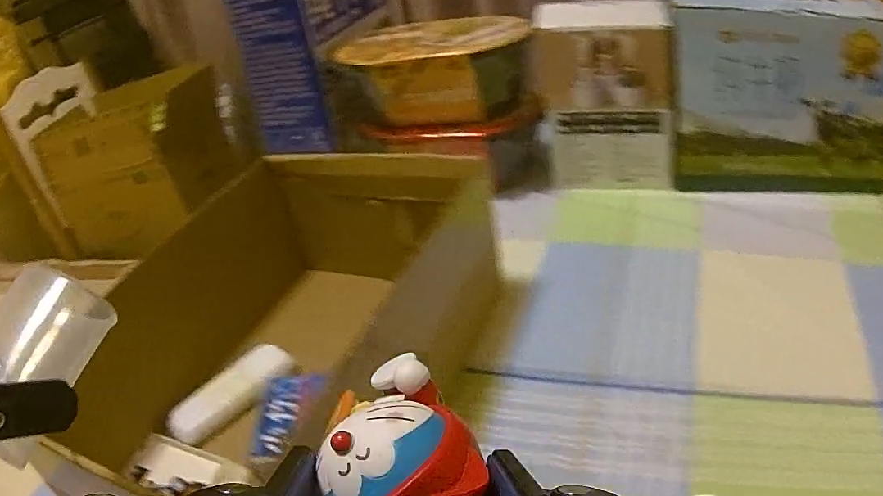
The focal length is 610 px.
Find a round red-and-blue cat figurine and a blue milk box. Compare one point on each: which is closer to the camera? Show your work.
Round red-and-blue cat figurine: at (400, 467), depth: about 12.3 cm
Blue milk box: at (792, 83), depth: about 47.9 cm
Depths: 12.3 < 47.9
Closer to the camera: round red-and-blue cat figurine
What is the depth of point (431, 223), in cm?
50.2
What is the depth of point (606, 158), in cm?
60.0
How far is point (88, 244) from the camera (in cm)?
138.6
